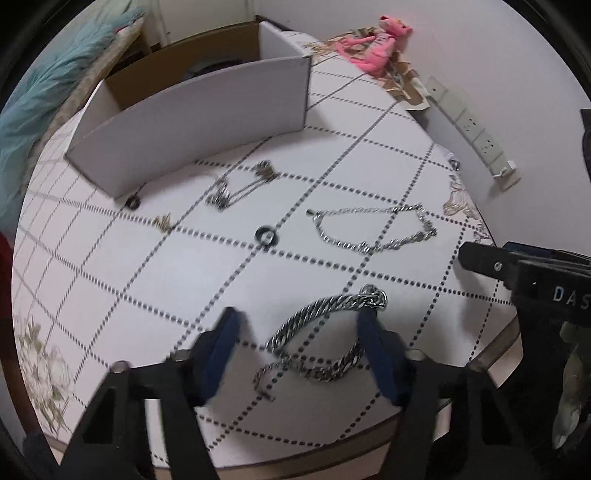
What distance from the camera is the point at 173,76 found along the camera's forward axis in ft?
0.509

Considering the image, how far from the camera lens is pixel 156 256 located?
0.132m

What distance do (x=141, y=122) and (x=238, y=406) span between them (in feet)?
0.599

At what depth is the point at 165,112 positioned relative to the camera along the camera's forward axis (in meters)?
0.103

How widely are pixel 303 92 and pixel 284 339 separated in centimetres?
16.3

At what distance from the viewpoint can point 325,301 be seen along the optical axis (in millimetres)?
129

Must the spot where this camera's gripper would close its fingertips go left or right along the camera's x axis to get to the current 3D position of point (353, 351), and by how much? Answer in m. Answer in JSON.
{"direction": "right", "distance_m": 0.033}

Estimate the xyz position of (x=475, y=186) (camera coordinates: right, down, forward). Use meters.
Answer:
(0.592, -0.216, 0.559)

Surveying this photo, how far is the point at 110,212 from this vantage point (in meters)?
0.141

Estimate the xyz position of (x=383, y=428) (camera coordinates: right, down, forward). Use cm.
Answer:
(5.5, 11.2, 10.3)

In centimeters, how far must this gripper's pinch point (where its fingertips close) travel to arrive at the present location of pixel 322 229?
5.3

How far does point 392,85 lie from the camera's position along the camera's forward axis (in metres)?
0.567

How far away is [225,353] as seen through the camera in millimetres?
91

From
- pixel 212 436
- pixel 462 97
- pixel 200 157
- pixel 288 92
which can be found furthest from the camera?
pixel 462 97

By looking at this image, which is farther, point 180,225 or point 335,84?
point 335,84

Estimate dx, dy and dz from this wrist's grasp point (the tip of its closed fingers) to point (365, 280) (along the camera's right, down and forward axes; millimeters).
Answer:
(42, -17, 3)

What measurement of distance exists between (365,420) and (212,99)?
0.220 m

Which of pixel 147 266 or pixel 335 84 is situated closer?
pixel 147 266

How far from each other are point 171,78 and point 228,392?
28.1 centimetres

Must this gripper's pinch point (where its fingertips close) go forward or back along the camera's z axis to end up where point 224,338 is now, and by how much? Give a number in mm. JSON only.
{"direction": "back", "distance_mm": 38}

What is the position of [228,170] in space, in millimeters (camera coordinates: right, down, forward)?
(-51, -59, 155)

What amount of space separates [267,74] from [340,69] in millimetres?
172

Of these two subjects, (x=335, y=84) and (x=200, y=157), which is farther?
(x=335, y=84)

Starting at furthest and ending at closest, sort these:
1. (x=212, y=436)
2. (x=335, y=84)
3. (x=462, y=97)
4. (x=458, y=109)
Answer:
(x=458, y=109), (x=462, y=97), (x=335, y=84), (x=212, y=436)

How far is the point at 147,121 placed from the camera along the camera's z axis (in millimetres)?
102

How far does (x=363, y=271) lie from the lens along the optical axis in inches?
5.32
